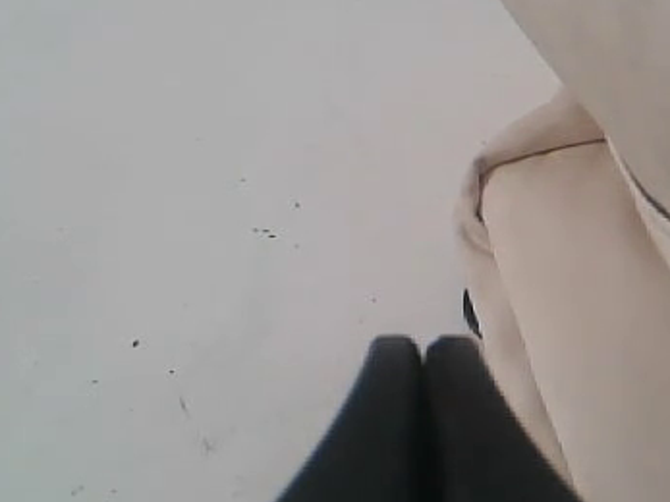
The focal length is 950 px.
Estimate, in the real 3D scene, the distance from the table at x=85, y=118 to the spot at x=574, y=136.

0.194 m

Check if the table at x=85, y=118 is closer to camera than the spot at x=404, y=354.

No

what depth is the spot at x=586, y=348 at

0.280 m

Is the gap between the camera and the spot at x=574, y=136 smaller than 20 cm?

No

